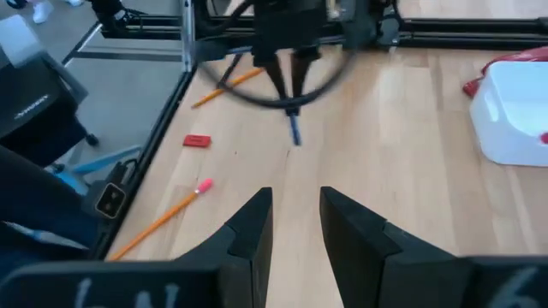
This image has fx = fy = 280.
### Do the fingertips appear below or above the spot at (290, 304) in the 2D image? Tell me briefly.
The fingertips appear above the spot at (290, 304) in the 2D image.

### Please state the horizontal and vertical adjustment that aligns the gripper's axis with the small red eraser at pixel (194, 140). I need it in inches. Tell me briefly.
You'd move 5.9 in left and 3.8 in down.

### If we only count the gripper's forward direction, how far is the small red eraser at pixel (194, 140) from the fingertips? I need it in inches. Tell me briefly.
About 14.7 in, forward only.

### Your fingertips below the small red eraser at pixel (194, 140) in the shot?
Yes.

